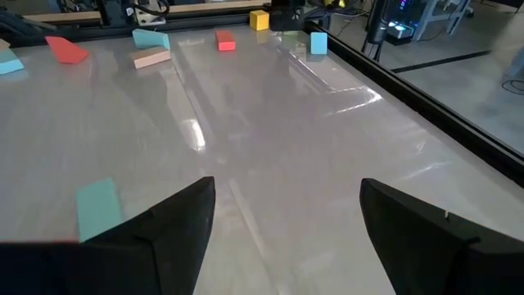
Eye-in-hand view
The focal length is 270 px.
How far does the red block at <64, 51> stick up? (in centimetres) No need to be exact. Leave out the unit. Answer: 4
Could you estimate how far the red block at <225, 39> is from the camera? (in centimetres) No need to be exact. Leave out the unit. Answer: 48
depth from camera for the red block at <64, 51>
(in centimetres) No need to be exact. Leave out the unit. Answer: 41
